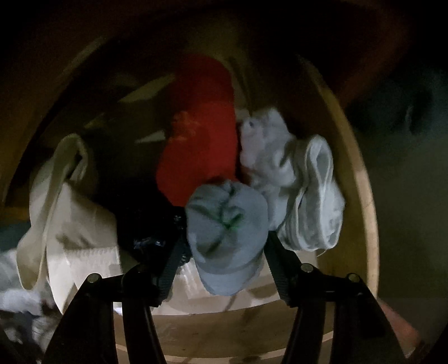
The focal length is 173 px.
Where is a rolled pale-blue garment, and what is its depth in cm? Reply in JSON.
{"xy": [227, 232], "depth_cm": 8.0}
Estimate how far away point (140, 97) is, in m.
0.149
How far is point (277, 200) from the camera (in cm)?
9.4
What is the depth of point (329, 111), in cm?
8.3
